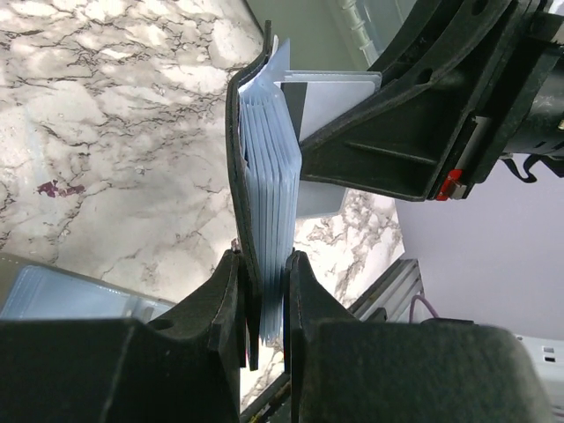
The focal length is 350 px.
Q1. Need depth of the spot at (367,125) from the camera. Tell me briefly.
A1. The camera is separated from the spot at (367,125) by 17.0 cm.

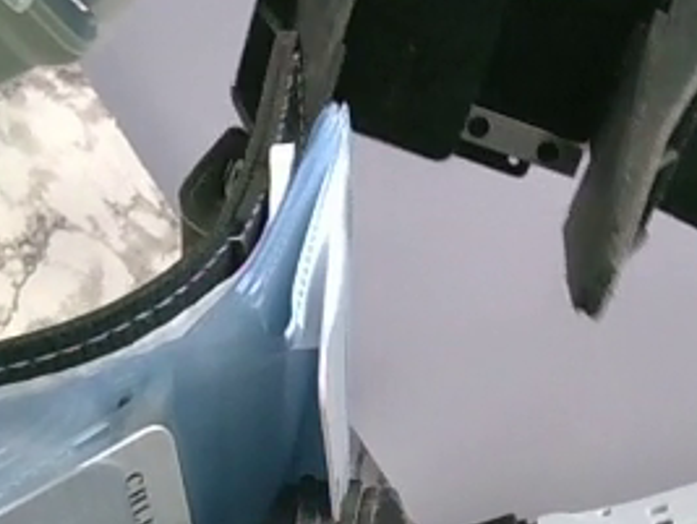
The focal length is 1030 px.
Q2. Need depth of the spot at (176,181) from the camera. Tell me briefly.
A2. The camera is separated from the spot at (176,181) by 75.8 cm.

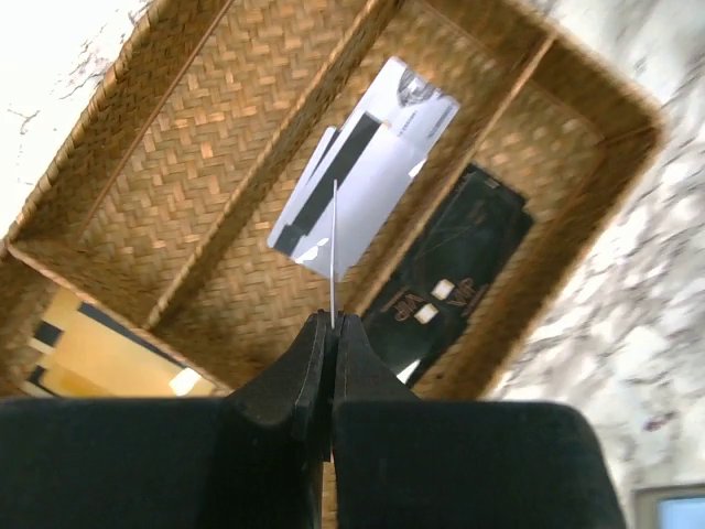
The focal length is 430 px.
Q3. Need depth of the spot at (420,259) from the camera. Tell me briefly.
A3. The camera is separated from the spot at (420,259) by 27.8 cm.

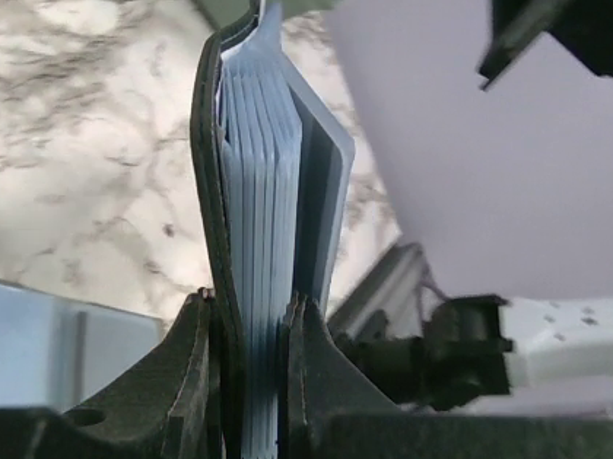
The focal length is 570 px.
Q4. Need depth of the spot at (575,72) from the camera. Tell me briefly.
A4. The camera is separated from the spot at (575,72) by 69.8 cm.

